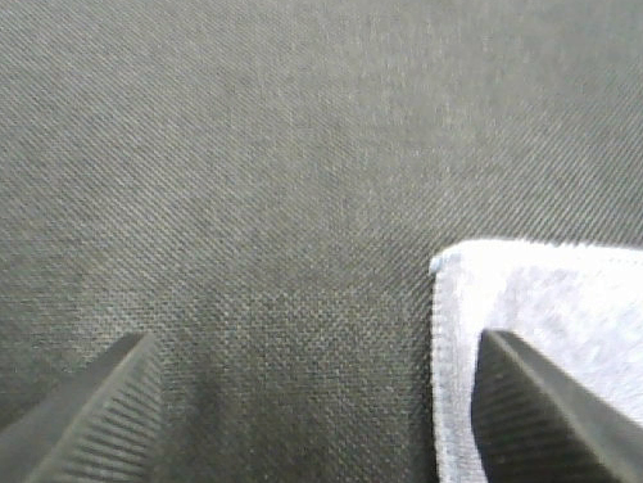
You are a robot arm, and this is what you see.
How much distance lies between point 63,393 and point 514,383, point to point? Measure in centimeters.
6.8
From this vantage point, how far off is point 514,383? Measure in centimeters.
10.2
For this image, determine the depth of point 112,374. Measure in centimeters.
9.8
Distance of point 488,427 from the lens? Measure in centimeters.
11.5
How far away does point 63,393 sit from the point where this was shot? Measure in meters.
0.094
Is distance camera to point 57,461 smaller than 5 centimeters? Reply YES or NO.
NO.
